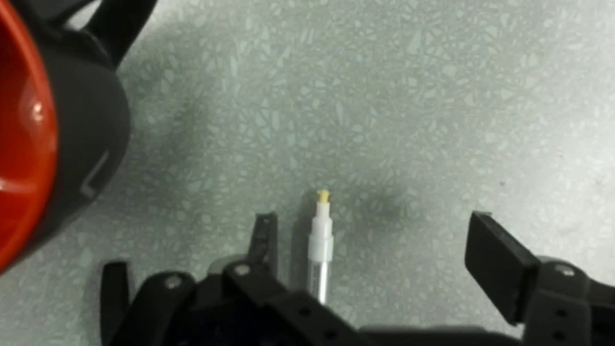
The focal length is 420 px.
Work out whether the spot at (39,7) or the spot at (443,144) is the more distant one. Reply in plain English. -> As for the spot at (39,7) and the spot at (443,144), the farther away is the spot at (443,144).
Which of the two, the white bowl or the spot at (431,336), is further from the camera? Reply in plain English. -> I can't spot any white bowl.
